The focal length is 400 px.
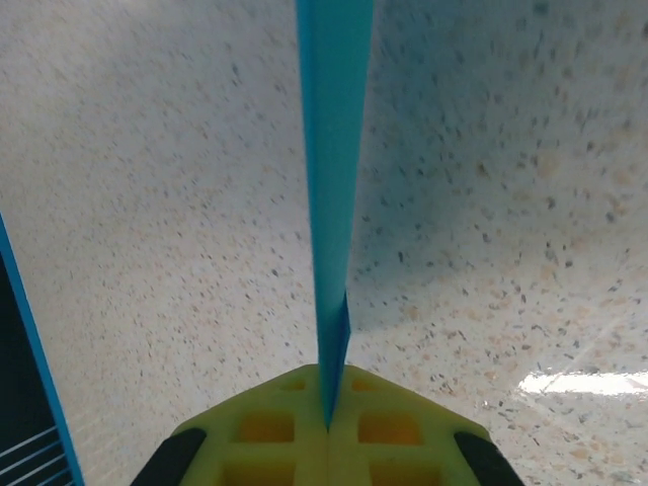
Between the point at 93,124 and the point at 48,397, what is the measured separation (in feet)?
1.285

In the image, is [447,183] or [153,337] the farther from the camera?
[153,337]

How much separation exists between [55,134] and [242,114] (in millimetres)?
221

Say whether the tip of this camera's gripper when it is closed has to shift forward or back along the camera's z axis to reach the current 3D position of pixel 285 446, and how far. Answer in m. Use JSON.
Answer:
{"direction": "back", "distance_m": 0.034}

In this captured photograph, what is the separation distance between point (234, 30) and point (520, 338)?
0.621 feet

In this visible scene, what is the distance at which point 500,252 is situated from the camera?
0.143 metres

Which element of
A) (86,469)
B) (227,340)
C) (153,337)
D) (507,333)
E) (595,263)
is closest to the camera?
(595,263)

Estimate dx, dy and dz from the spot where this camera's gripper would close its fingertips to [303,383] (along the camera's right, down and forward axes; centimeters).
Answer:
(-0.5, -0.5, -1.3)

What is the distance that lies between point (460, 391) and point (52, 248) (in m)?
0.383

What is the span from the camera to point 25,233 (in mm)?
403

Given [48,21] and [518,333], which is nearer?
[518,333]

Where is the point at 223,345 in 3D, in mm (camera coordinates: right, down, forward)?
(-63, 65, 248)

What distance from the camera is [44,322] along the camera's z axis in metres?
0.424

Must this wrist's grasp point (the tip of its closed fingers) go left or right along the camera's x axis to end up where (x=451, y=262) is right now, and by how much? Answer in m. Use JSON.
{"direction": "right", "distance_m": 0.049}

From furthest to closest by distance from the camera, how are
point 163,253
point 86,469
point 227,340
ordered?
point 86,469
point 163,253
point 227,340

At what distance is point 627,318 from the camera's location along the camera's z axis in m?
0.125

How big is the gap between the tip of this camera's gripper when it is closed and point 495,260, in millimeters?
85

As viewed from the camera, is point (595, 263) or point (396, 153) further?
point (396, 153)

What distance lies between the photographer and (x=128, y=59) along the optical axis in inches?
9.76

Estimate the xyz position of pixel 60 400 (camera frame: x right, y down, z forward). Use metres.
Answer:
(-0.298, 0.179, 0.440)

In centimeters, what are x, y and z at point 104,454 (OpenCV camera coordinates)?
(-22.3, 21.5, 39.7)

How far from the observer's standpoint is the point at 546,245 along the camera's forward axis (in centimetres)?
13.4

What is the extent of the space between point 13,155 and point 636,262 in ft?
1.600

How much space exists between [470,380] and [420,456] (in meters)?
0.114

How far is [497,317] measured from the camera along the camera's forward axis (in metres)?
0.148

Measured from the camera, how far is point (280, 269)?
207 mm

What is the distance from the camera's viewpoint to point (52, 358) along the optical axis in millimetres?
431
